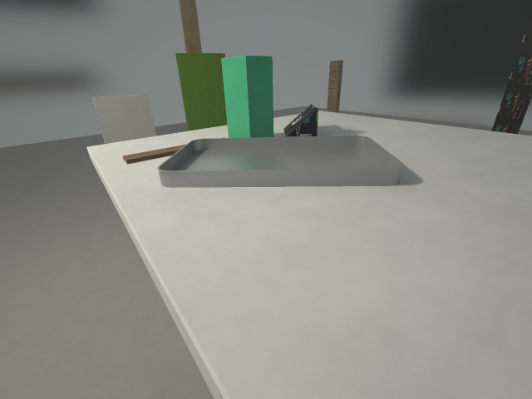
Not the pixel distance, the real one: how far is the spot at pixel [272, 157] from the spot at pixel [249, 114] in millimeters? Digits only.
109
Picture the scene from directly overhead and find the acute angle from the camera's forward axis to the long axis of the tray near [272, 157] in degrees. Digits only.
86
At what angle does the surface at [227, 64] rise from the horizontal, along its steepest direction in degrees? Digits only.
90
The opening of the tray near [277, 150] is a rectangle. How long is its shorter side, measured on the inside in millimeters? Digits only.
179
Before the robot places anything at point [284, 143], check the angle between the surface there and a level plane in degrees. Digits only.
89
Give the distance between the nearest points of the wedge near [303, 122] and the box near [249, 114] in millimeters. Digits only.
45
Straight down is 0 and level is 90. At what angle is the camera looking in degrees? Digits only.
64
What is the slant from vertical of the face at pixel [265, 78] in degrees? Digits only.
0
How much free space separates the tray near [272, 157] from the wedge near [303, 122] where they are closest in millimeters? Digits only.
98
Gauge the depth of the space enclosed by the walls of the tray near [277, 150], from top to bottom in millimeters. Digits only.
21
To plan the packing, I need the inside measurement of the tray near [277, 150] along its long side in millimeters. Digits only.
321
